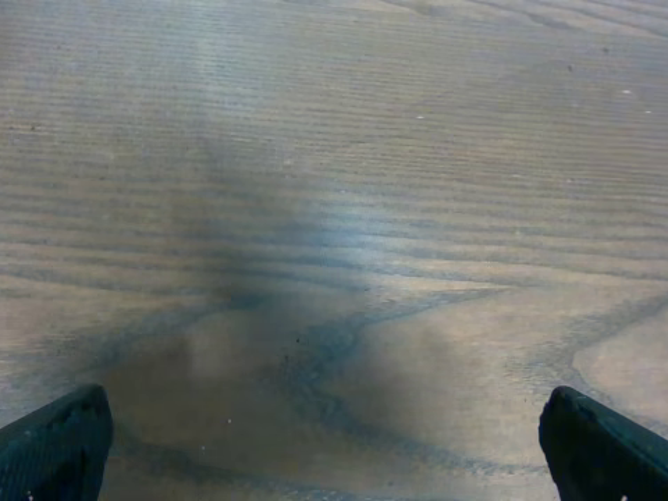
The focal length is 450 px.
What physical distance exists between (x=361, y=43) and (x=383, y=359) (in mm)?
180

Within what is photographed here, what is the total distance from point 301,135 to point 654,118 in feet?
0.72

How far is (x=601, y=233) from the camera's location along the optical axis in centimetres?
23.2

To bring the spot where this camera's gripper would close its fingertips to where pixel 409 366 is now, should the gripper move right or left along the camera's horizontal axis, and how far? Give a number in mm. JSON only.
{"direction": "right", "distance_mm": 34}

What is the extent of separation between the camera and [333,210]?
0.21 meters

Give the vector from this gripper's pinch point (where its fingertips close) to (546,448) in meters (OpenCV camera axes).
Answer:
(0.048, 0.008, 0.001)

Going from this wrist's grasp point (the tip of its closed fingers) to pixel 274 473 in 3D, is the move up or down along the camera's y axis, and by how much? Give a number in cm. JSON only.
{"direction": "down", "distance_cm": 4.5}

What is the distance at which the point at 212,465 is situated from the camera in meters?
0.16

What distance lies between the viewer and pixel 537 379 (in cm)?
19.3

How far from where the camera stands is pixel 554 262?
219 mm

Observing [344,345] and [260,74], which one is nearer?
[344,345]

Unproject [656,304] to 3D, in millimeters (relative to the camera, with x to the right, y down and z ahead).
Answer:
(155, 26, 220)

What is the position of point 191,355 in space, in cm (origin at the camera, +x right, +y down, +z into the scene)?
(-5.5, 4.0, 17.1)

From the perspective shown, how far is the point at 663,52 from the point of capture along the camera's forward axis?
0.31 metres

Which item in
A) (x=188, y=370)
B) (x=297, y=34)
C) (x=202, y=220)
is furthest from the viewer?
(x=297, y=34)

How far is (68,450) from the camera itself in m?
0.08

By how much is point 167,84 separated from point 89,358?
0.448 feet

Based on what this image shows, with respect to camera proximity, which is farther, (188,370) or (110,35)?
(110,35)

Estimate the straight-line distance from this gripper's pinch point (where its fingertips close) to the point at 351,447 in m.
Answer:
0.08

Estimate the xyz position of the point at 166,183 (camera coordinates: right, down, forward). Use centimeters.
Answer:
(-7.5, -3.0, 20.0)

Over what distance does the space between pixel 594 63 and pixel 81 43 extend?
30.2 cm

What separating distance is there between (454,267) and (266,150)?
4.10 inches

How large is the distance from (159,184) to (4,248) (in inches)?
2.56

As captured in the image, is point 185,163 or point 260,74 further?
point 260,74

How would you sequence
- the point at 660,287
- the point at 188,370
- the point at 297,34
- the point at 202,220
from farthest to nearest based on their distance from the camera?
the point at 297,34 > the point at 660,287 > the point at 202,220 > the point at 188,370

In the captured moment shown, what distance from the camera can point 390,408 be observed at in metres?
0.18

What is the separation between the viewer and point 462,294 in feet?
0.67
